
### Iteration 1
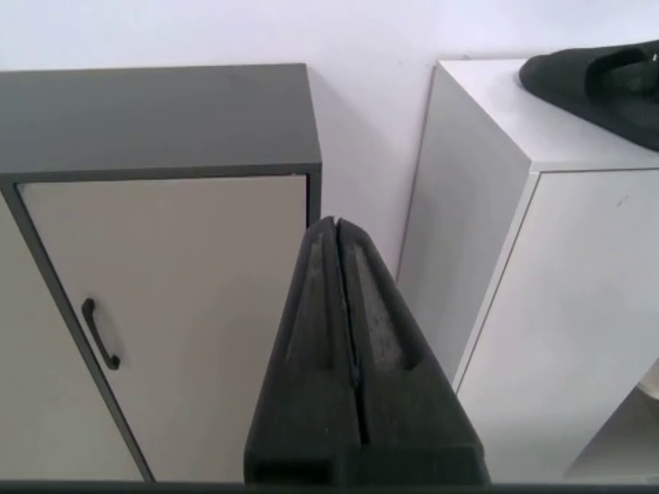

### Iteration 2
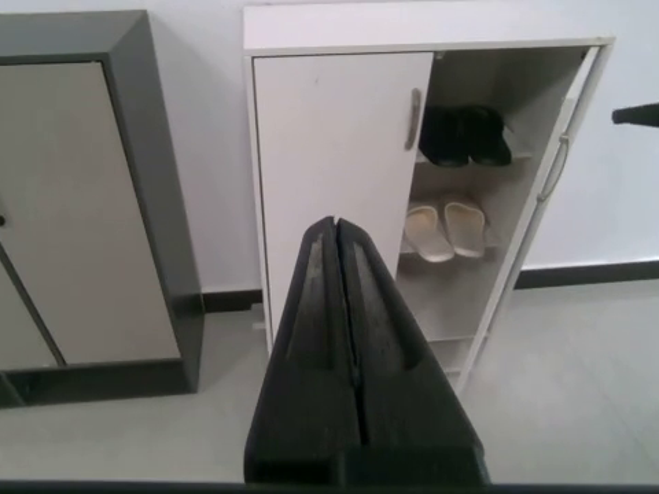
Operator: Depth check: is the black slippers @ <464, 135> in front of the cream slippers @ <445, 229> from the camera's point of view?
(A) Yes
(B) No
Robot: (A)
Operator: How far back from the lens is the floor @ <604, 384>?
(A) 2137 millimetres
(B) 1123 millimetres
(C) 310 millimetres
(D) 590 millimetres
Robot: (B)
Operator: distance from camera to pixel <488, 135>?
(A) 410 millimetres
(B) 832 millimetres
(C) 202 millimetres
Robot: (B)
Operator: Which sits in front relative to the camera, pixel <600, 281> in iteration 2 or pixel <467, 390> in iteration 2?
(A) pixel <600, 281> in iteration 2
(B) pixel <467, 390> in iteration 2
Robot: (B)
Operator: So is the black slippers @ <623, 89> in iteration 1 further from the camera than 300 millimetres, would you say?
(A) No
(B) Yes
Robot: (B)
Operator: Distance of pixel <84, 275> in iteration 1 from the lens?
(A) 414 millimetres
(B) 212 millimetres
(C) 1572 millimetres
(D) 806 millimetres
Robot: (A)
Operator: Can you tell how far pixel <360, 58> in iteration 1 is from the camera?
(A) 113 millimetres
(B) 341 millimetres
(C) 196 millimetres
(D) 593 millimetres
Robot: (D)
